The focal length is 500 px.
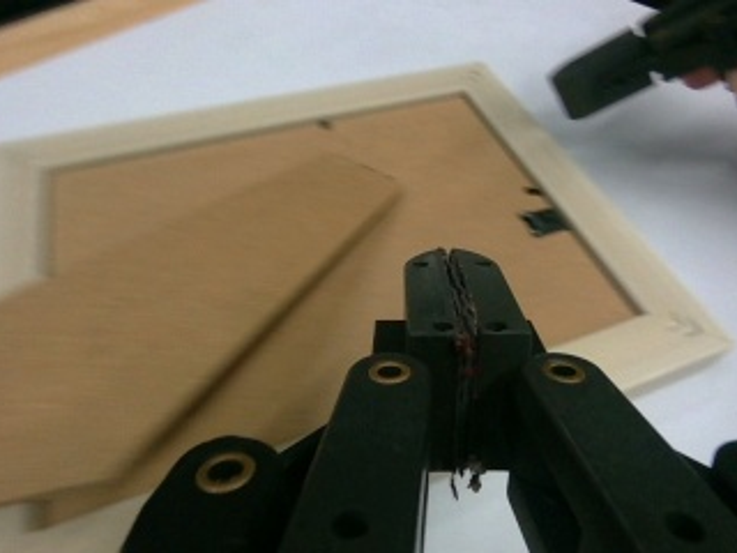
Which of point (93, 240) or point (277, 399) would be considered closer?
point (277, 399)

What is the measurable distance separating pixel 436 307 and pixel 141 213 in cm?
17.0

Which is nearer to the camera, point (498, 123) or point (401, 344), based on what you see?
point (401, 344)

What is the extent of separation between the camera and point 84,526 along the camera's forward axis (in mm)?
145

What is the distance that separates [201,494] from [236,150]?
20.8 centimetres

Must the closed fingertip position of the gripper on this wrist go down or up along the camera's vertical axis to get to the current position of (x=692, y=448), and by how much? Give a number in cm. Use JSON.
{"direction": "down", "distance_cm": 5.3}

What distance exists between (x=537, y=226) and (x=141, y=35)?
0.287 meters

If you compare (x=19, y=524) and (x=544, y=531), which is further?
(x=19, y=524)

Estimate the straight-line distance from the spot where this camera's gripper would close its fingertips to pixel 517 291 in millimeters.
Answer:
90

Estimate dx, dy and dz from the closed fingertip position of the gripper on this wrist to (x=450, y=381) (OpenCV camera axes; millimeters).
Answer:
(-4, 9, -33)

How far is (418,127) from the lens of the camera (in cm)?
25.4

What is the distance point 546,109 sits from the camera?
289 mm

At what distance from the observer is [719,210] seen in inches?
9.44

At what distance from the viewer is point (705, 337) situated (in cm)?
18.6

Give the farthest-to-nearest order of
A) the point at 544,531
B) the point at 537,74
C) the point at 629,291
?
1. the point at 537,74
2. the point at 629,291
3. the point at 544,531

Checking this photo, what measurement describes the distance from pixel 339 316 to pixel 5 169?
0.166 meters

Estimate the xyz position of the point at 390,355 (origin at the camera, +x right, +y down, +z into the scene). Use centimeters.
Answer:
(0.4, 1.2, 7.7)

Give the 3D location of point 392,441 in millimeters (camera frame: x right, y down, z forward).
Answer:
(3, 20, 60)

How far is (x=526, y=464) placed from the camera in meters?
0.074

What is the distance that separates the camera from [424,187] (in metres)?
0.226

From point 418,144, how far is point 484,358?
18.4 cm

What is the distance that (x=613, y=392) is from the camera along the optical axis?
0.066 meters

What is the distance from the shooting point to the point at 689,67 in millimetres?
192

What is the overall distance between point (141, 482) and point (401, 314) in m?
0.098

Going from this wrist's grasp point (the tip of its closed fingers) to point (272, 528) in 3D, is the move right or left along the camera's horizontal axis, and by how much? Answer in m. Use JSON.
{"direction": "left", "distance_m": 0.028}

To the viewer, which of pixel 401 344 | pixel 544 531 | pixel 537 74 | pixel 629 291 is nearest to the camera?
pixel 544 531

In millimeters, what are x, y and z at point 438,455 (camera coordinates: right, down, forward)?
(12, 29, 82)
